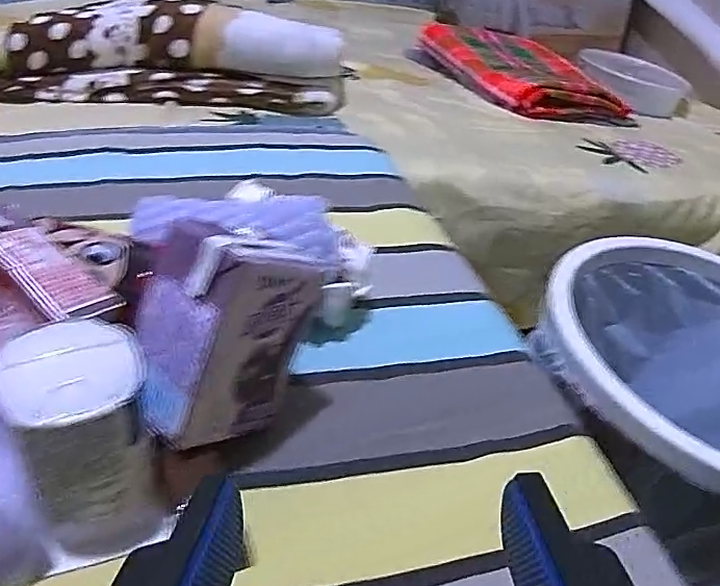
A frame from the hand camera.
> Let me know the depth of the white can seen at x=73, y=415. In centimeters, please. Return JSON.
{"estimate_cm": 16.1}
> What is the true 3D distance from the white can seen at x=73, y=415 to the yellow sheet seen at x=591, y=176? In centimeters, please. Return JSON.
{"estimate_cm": 72.2}
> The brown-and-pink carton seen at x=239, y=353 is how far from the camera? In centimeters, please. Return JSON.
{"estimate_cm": 21.1}
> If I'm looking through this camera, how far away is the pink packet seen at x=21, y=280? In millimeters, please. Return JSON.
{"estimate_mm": 202}
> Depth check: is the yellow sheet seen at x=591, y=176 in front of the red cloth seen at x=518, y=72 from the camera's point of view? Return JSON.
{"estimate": true}
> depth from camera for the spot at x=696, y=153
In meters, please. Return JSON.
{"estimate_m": 0.944}
